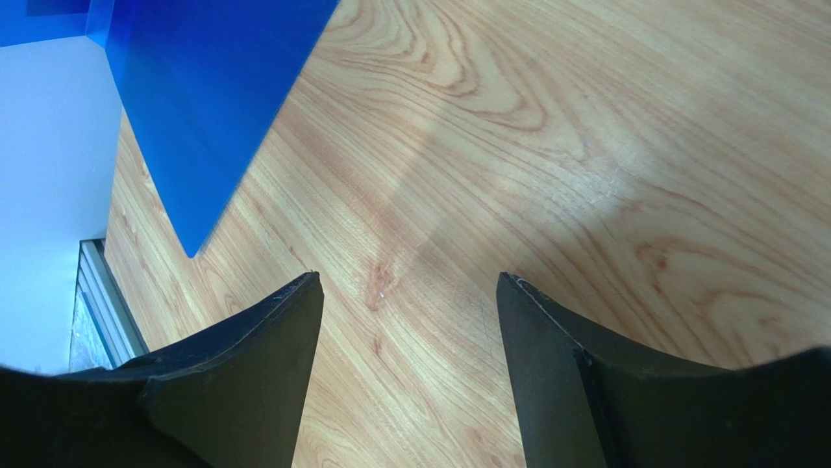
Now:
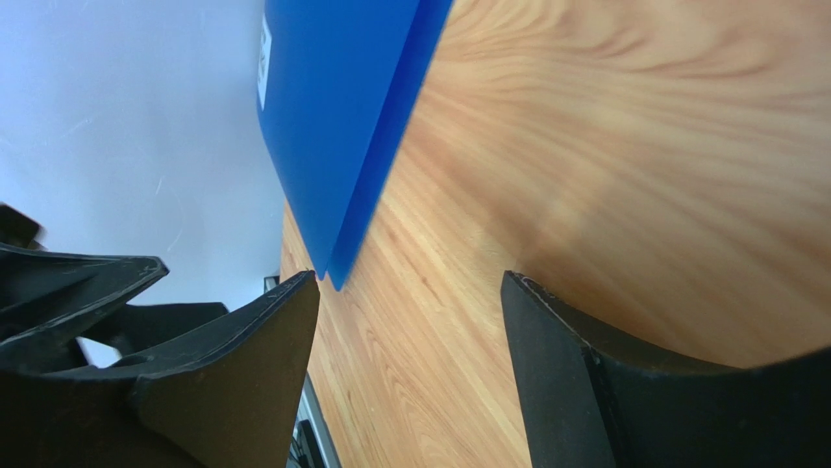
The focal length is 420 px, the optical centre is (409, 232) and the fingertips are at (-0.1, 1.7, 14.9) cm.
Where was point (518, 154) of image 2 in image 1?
[384, 154]
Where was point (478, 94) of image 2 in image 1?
[352, 97]
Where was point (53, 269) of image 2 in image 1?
out of view
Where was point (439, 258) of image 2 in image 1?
[307, 231]
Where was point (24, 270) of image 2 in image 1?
out of view
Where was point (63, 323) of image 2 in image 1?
out of view
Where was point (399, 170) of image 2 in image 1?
[270, 147]
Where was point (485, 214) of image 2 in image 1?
[353, 198]
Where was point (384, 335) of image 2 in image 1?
[246, 300]
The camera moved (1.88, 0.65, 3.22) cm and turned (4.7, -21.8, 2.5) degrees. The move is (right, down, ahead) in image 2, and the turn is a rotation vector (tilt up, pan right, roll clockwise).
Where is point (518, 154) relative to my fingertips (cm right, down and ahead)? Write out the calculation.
Match in image 1: (384, 154)
Lens distortion: small
With the camera's turn undone = (384, 154) rotated by (-4.7, 21.8, -2.5) degrees = (545, 184)
Parallax in y = 184 − 154 = 30 px
Pixels from centre = 184 − 232 = -48 px
Depth = (focal length × move down − pixels from centre × move ahead) ÷ parallax = (420 × 0.65 − (-48) × 3.22) ÷ 30 = (273 − (-154.56)) ÷ 30 = 427.56 ÷ 30 = 14.3 cm
Right of the camera = (x − centre x) × depth ÷ focal length = (518 − 409) × 14.3 ÷ 420 = 3.7 cm
Down from the camera = (y − centre y) × depth ÷ focal length = (154 − 232) × 14.3 ÷ 420 = -2.7 cm
From the fingertips = (right, down, depth) − fingertips = (3.7, -2.7, 14.3) − (-0.1, 1.7, 14.9) = (3.8, -4.4, -0.6) cm
Between the fingers? no
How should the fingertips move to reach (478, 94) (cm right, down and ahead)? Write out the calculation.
Match in image 1: (352, 97)
Lens distortion: small
With the camera's turn undone = (352, 97) rotated by (-4.7, 21.8, -2.5) degrees = (509, 131)
Parallax in y = 131 − 94 = 37 px
Pixels from centre = 131 − 232 = -101 px
Depth = (focal length × move down − pixels from centre × move ahead) ÷ parallax = (420 × 0.65 − (-101) × 3.22) ÷ 37 = (273 − (-325.22)) ÷ 37 = 598.22 ÷ 37 = 16.2 cm
Right of the camera = (x − centre x) × depth ÷ focal length = (478 − 409) × 16.2 ÷ 420 = 2.7 cm
Down from the camera = (y − centre y) × depth ÷ focal length = (94 − 232) × 16.2 ÷ 420 = -5.3 cm
From the fingertips = (right, down, depth) − fingertips = (2.7, -5.3, 16.2) − (-0.1, 1.7, 14.9) = (2.8, -7.0, 1.3) cm
Between the fingers? no
